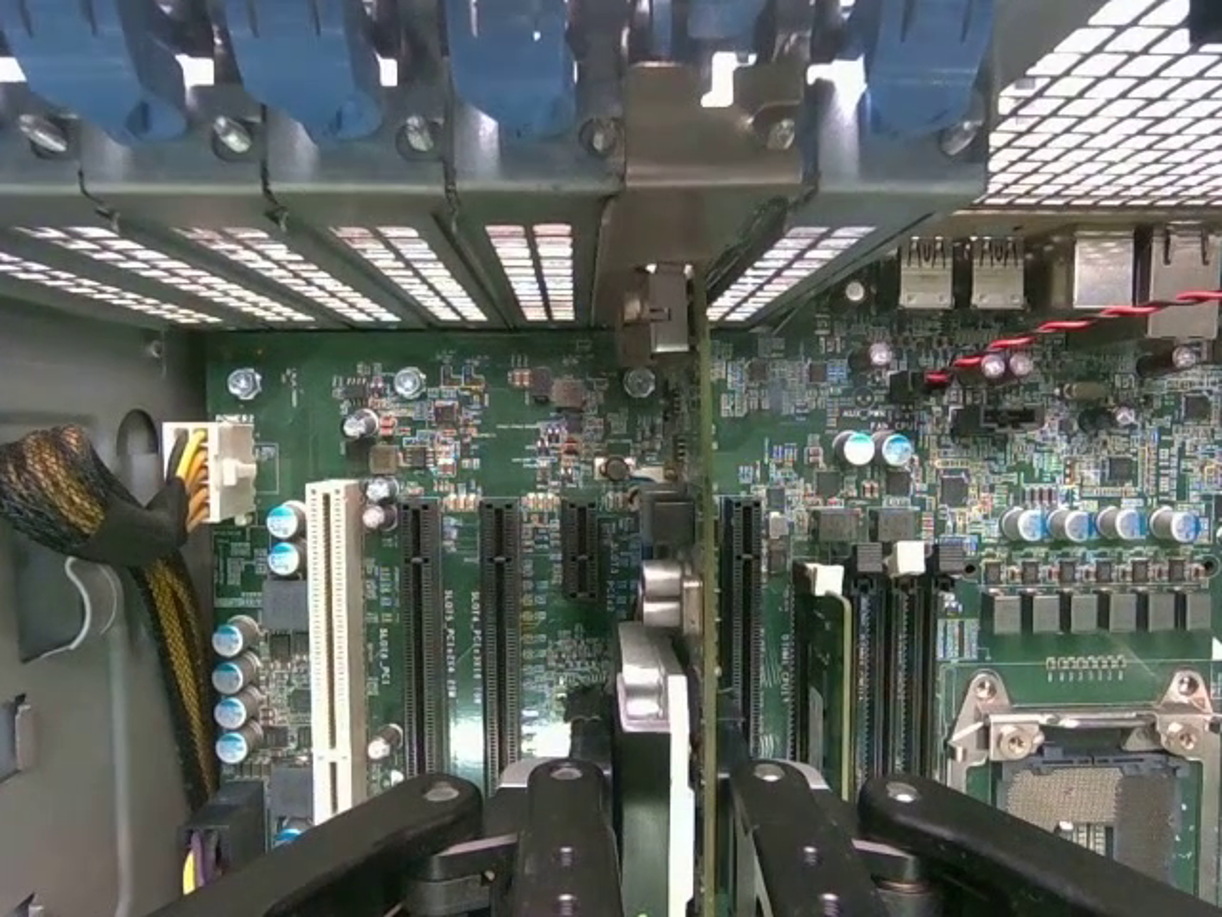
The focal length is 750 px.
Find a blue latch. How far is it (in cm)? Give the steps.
Position in the image: (514, 60)
Opposite edges: (453, 74), (573, 62)
Size in the image = √((573 − 453)² + (74 − 62)²) = 121 px
True size ≈ 1.2 cm
Depth = focal length × true size / size in the image = 750 × 1.2 / 121 = 7.4 cm
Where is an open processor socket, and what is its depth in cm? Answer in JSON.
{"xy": [1089, 765], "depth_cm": 20.0}
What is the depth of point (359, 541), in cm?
19.0
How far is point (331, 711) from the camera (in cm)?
18.4
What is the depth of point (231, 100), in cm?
8.2
